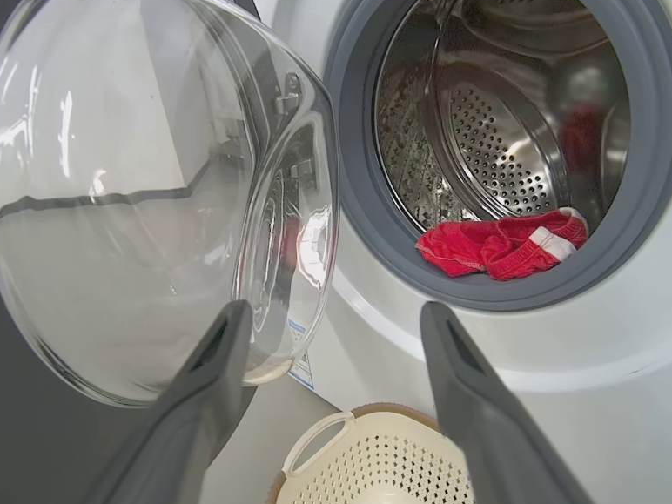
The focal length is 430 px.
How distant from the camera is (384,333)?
540 millimetres

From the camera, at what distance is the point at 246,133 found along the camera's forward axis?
28.5 cm

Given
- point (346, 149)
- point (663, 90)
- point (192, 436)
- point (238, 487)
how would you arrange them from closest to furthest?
1. point (192, 436)
2. point (663, 90)
3. point (346, 149)
4. point (238, 487)

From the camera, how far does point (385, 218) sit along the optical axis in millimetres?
542

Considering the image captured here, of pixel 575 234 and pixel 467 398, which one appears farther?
pixel 575 234

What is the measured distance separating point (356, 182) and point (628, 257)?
291 millimetres

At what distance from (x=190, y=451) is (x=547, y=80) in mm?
742

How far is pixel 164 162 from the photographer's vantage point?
0.768 ft

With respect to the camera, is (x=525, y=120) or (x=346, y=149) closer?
(x=346, y=149)

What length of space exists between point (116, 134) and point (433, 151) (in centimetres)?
67.0

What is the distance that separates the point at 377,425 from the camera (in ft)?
1.82

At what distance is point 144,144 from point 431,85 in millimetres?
669

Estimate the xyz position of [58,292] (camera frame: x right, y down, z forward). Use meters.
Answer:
(-0.135, 0.020, 0.199)

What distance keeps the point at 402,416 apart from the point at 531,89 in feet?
1.75

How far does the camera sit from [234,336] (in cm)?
9.3

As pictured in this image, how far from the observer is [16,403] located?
0.617 ft

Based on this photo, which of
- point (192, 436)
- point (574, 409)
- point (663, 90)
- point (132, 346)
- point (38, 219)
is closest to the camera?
point (192, 436)

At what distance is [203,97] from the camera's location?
0.841 feet

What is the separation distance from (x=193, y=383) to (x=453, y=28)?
77.9 cm

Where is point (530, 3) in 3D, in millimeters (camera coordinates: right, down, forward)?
(271, -347, 617)

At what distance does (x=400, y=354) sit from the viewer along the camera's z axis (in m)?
0.53

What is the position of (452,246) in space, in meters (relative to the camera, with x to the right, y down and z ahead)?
(0.136, -0.005, 0.509)

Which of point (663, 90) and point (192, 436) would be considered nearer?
point (192, 436)
